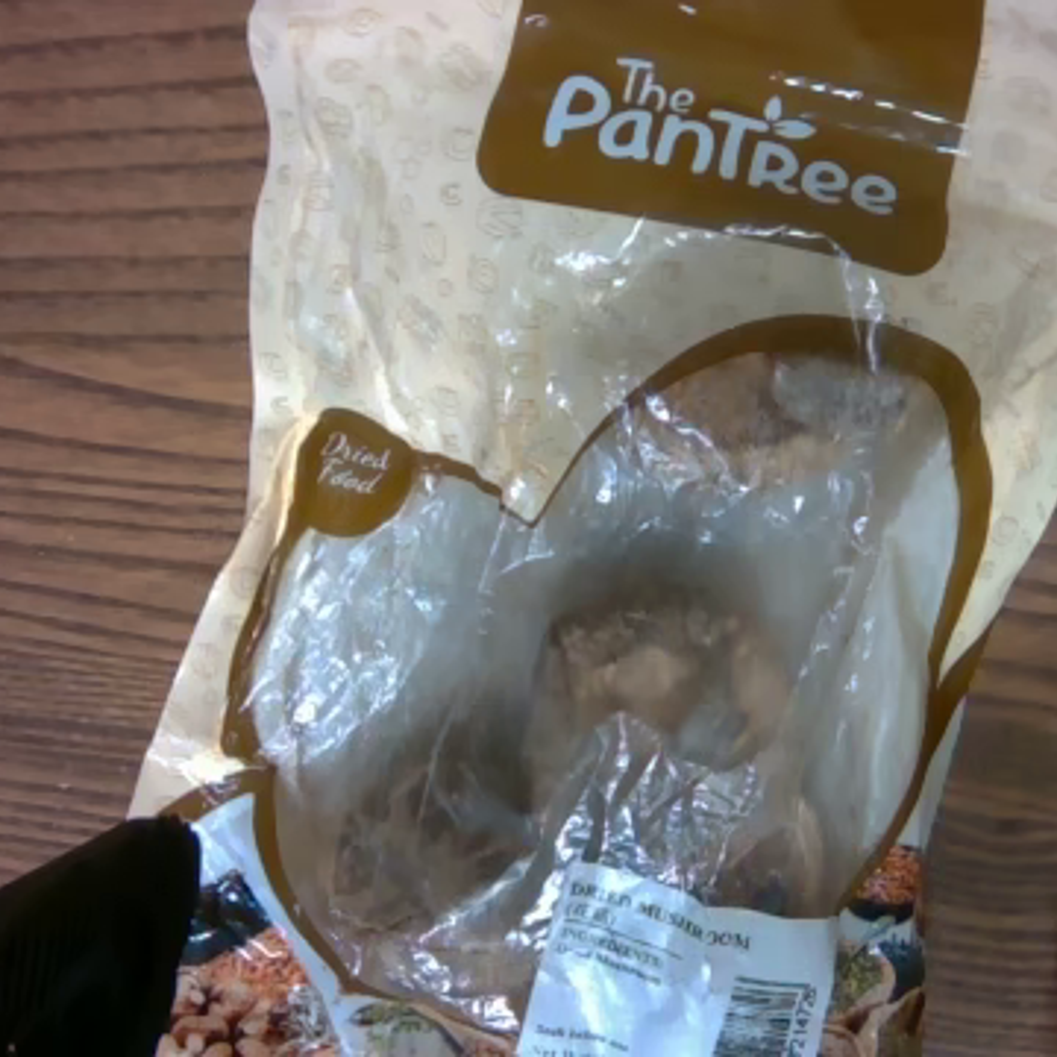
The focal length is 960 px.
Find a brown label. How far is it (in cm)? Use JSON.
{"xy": [732, 115], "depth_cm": 15.0}
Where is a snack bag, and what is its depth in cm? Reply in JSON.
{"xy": [717, 265], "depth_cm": 15.1}
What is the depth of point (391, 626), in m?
0.160
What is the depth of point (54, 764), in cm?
18.9
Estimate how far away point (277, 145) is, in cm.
16.4
